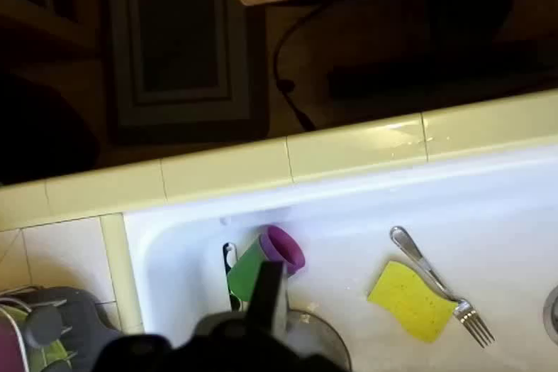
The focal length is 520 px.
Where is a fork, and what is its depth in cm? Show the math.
Pixel: (468, 316)
Opposite edges: (391, 229), (491, 342)
Size in pixels = sqrt((491 - 391)^2 + (342 - 229)^2) = 151 px
True size ≈ 21.8 cm
Distance from the camera = focal length * true size / size in pixels = 520 * 21.8 / 151 = 75.1 cm
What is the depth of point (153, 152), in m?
1.55
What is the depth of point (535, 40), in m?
1.30
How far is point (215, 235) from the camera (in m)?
0.79
